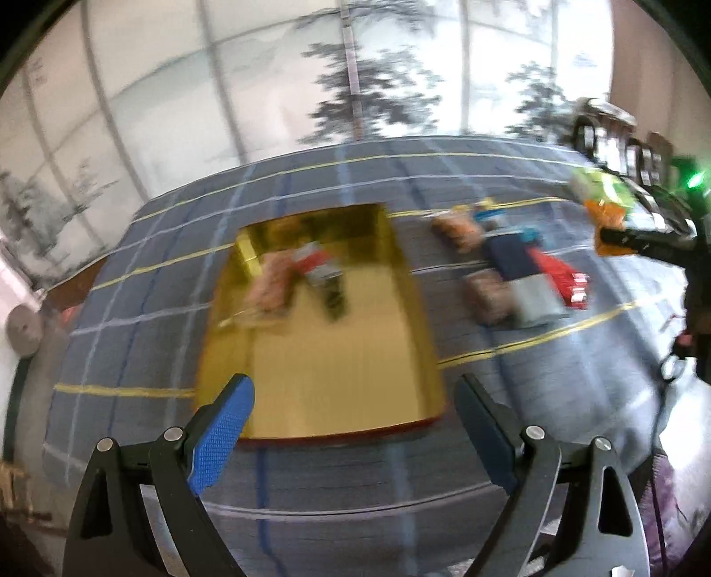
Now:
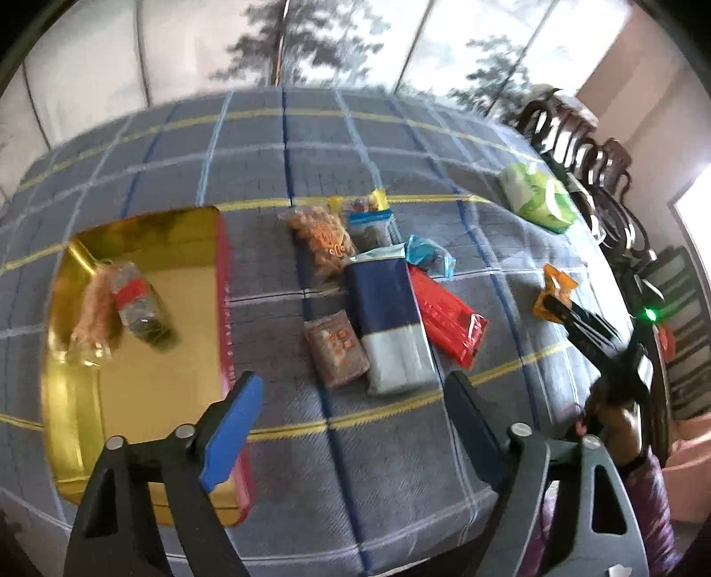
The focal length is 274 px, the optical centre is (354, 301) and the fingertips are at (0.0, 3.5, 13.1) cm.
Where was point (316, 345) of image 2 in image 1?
[475, 289]
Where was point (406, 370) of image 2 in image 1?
[544, 304]
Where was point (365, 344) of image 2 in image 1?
[511, 287]
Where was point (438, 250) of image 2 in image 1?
[539, 234]
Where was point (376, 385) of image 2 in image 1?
[523, 316]
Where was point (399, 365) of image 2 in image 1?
[538, 300]
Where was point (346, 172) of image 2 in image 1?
[457, 192]
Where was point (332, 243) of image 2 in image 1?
[469, 229]
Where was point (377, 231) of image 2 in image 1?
[495, 223]
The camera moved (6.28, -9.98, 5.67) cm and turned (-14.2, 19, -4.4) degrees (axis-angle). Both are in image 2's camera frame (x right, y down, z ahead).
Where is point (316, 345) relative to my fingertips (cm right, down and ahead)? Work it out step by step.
Match in image 1: (475, 289)
Lens distortion: small
Corrected for the turn = (475, 289) rotated by (14.2, -19, 4.4) degrees = (382, 228)
Parallax in y = 228 - 345 = -117 px
Pixels from centre = 228 - 301 = -73 px
Depth = (focal length * move down - pixels from centre * move ahead) / parallax = (274 * (-9.98) - (-73) * 5.67) / (-117) = (-2734.52 - (-413.91)) / (-117) = -2320.61 / (-117) = 19.8 cm
Right of the camera = (x - centre x) * depth / focal length = (316 - 354) * 19.8 / 274 = -2.7 cm
Down from the camera = (y - centre y) * depth / focal length = (345 - 301) * 19.8 / 274 = 3.2 cm
From the fingertips = (right, down, depth) - fingertips = (-2.7, 3.2, 19.8) - (0.0, 3.5, 13.1) = (-2.7, -0.3, 6.7) cm
Between the fingers? no
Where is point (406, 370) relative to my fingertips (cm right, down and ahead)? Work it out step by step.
Match in image 1: (544, 304)
Lens distortion: large, but it mostly cancels out here
Corrected for the turn = (544, 304) rotated by (14.2, -19, 4.4) degrees = (435, 249)
Parallax in y = 249 - 370 = -121 px
Pixels from centre = 249 - 301 = -52 px
Depth = (focal length * move down - pixels from centre * move ahead) / parallax = (274 * (-9.98) - (-52) * 5.67) / (-121) = (-2734.52 - (-294.84)) / (-121) = -2439.68 / (-121) = 20.2 cm
Right of the camera: about 4.0 cm
Down from the camera: about 5.3 cm
From the fingertips = (right, down, depth) - fingertips = (4.0, 5.3, 20.2) - (0.0, 3.5, 13.1) = (4.0, 1.8, 7.1) cm
Between the fingers? no
